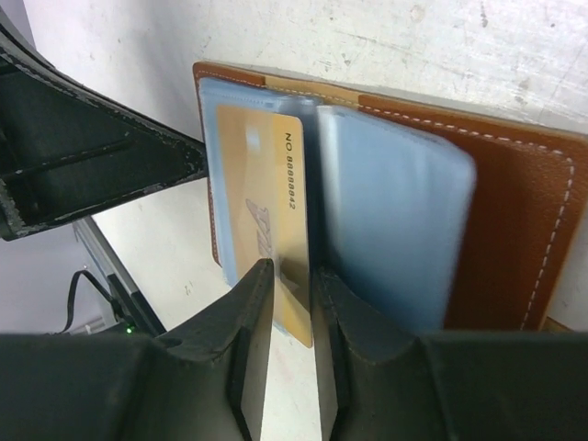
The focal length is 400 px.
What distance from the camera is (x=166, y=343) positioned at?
7.2 centimetres

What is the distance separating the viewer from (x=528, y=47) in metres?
0.077

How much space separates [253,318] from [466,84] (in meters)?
0.071

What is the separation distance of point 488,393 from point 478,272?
76 millimetres

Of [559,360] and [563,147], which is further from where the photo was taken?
[563,147]

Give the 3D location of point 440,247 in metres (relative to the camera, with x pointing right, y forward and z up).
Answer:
(0.036, 0.098, -0.007)

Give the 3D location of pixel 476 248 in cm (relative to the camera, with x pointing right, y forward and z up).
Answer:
(4.5, 9.8, -0.7)

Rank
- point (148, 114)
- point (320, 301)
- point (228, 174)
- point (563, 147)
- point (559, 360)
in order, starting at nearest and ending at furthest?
point (559, 360)
point (563, 147)
point (320, 301)
point (228, 174)
point (148, 114)

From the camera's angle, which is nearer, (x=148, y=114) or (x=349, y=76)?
(x=349, y=76)

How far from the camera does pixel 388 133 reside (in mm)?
101

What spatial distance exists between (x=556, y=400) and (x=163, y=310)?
0.390 metres

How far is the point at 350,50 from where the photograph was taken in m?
0.111

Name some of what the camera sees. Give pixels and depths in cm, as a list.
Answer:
- gold credit card [266, 184]: 14.2 cm

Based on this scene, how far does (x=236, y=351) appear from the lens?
6.9 centimetres

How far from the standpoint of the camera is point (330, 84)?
4.52 inches

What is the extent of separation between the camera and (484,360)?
32mm

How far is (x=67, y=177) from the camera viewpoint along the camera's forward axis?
0.549ft

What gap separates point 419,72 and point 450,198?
3.2cm
